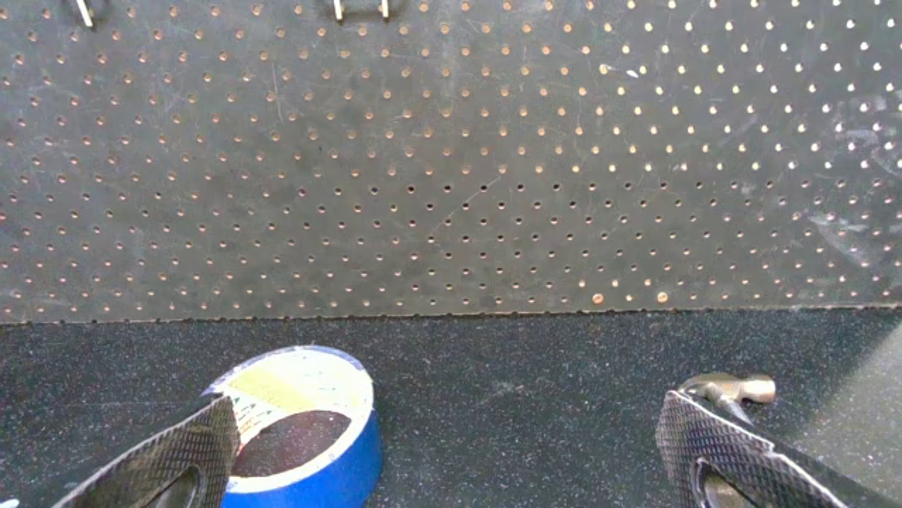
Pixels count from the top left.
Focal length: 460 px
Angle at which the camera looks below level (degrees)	30
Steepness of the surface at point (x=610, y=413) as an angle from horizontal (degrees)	0
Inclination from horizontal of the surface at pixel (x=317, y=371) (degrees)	86
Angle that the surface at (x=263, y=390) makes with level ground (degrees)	89
